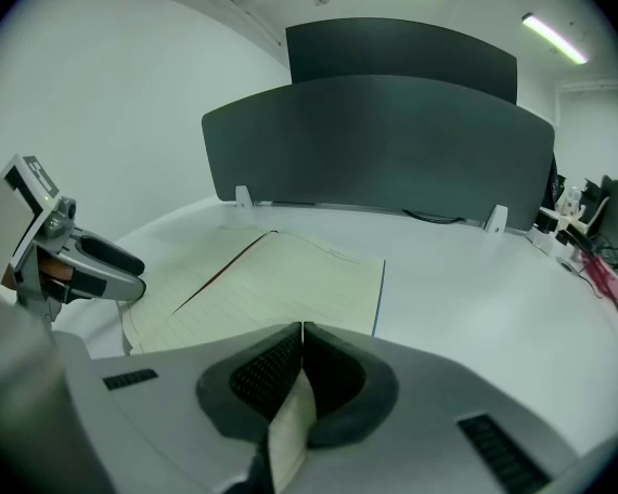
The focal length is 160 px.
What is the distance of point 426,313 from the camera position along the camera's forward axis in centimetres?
12.3

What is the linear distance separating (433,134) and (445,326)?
28.8cm

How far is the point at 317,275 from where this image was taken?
0.579 ft

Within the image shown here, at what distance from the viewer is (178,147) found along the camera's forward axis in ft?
1.428

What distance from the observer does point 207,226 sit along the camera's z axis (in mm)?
316

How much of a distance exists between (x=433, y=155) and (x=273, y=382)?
36.0 cm

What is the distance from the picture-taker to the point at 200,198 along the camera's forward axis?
56.1 centimetres

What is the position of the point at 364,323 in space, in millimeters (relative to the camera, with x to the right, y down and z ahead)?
(49, 67, 133)

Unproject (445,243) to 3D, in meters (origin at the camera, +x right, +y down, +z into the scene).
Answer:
(0.213, -0.005, 0.215)

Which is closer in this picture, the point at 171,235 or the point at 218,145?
the point at 171,235

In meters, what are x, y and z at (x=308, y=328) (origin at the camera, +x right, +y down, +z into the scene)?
(0.000, 0.052, 0.098)

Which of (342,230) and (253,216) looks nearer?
(342,230)

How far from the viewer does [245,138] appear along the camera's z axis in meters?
0.306

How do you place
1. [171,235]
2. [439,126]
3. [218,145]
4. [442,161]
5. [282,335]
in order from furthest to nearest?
[218,145] > [171,235] > [442,161] > [439,126] > [282,335]

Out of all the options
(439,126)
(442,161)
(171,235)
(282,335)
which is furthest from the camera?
(171,235)

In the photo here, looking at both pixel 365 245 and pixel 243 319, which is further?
pixel 365 245

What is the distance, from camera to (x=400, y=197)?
0.283 metres

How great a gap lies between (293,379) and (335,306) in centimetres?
7.1

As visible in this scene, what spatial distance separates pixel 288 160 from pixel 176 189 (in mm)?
461

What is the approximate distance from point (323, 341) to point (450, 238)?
0.903 feet

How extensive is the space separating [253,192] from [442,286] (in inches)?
15.94

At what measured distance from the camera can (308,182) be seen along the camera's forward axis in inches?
12.78

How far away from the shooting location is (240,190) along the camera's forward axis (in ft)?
1.237
